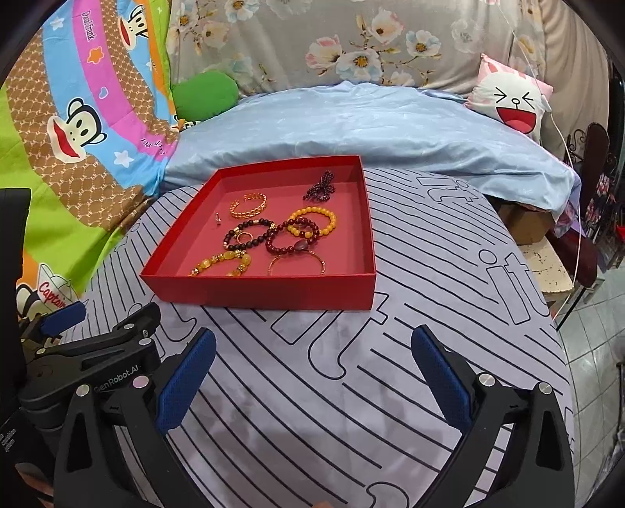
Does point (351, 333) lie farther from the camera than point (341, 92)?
no

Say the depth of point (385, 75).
About 89.1 cm from the camera.

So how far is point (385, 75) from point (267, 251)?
Around 116.7 cm.

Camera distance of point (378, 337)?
19.6 cm, roughly.

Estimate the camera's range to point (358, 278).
18.0 cm from the camera.

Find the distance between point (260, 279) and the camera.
Somewhere near 19.0 cm.

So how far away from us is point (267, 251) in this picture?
Its depth is about 28.5 cm.

